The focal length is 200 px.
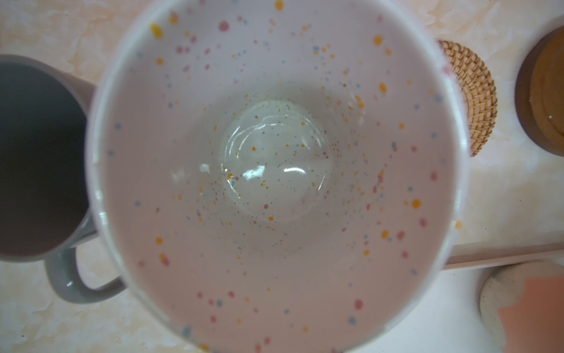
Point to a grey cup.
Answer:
(39, 153)

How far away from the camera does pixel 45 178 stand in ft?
0.395

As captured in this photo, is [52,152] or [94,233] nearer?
[94,233]

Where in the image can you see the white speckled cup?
(274,153)

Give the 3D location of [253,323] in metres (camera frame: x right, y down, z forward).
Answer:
(-0.008, 0.045, 0.063)

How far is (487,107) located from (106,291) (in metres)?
0.313

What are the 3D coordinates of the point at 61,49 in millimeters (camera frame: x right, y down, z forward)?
(-218, -116, 197)

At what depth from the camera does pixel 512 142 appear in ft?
0.586

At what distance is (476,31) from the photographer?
17.5 cm

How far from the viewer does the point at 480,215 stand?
7.20 inches

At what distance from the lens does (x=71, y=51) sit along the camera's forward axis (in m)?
0.196

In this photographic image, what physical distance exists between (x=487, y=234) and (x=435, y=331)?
0.099 m

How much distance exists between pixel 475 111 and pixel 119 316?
1.292 ft

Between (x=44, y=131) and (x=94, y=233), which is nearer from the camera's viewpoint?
(x=94, y=233)

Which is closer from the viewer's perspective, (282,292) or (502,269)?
(282,292)

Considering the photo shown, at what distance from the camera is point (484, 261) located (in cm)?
18.3

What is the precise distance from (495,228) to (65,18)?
45.6 centimetres

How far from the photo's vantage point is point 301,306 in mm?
69

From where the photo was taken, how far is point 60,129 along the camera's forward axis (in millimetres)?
123
